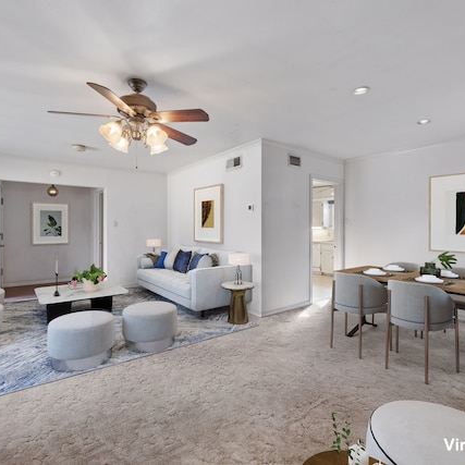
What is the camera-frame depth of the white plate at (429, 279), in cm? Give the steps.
Opposite edges: (415, 277), (444, 281)
True span across the view ≈ 29.2 cm
Span in the image = √((444 - 415)² + (281 - 277)²) = 29 px
Focal length ≈ 300 px
Depth = focal length · true span / span in the image = 300 · 29.2 / 29 = 302.1 cm
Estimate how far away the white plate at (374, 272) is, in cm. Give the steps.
Opposite edges: (363, 271), (386, 272)
True span across the view ≈ 27.9 cm
Span in the image = √((386 - 363)² + (272 - 271)²) = 23 px
Depth = focal length · true span / span in the image = 300 · 27.9 / 23 = 363.9 cm
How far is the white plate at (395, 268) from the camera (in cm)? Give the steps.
Opposite edges: (382, 267), (405, 269)
True span across the view ≈ 28.7 cm
Span in the image = √((405 - 382)² + (269 - 267)²) = 23 px
Depth = focal length · true span / span in the image = 300 · 28.7 / 23 = 374.3 cm
